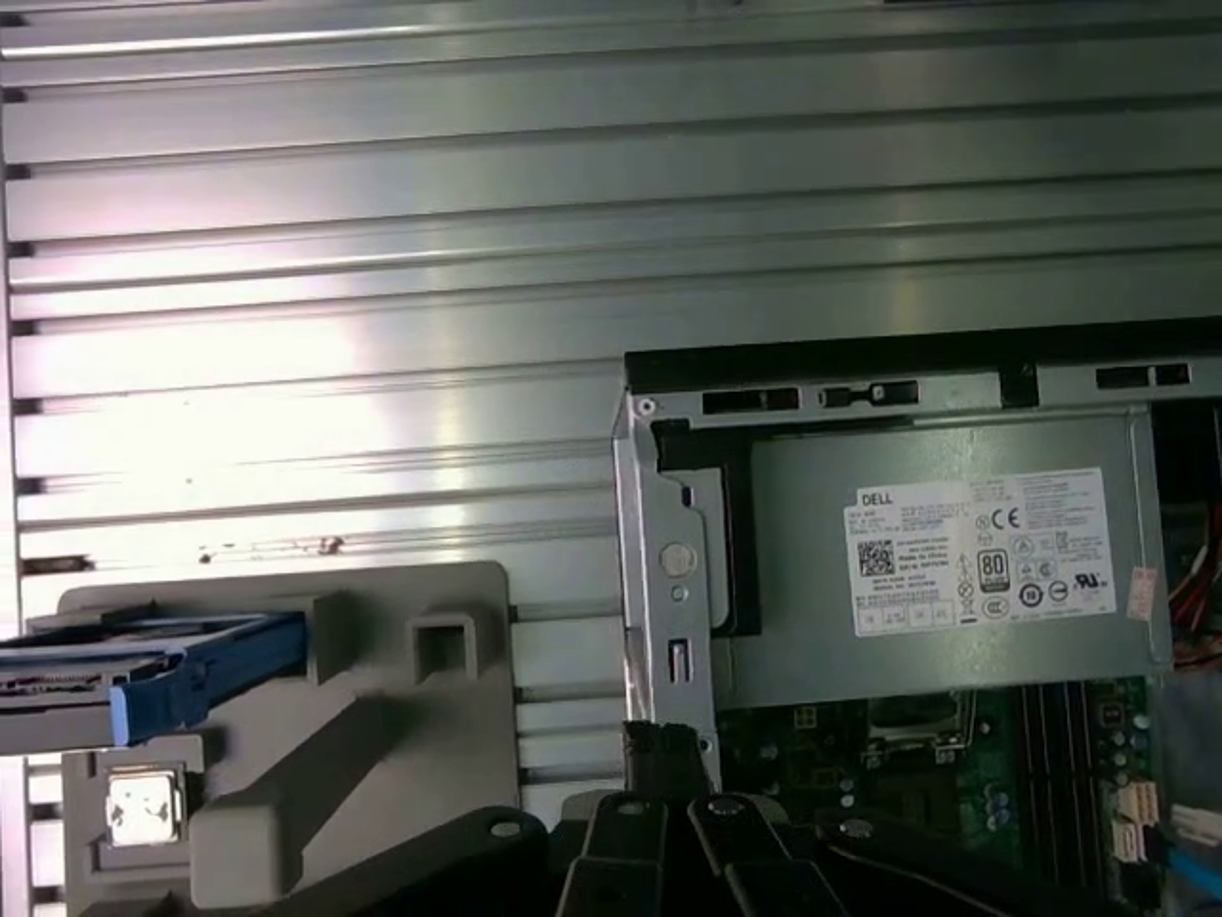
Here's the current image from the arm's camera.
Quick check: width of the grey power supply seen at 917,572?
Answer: 0.075 m
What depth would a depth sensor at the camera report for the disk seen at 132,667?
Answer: 0.223 m
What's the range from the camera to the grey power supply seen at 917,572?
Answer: 0.217 m
